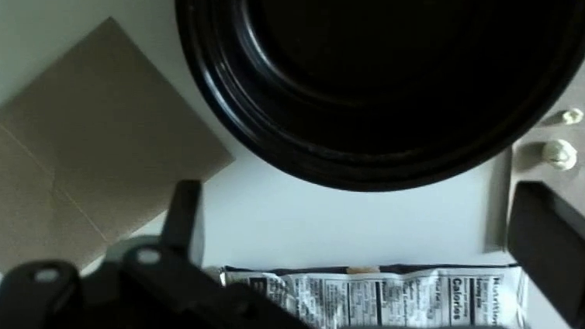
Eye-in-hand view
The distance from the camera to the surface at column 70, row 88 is 0.30m.
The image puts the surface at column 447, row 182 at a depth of 0.34m.
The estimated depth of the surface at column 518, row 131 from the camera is 0.24m.
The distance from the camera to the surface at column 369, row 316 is 0.35m.
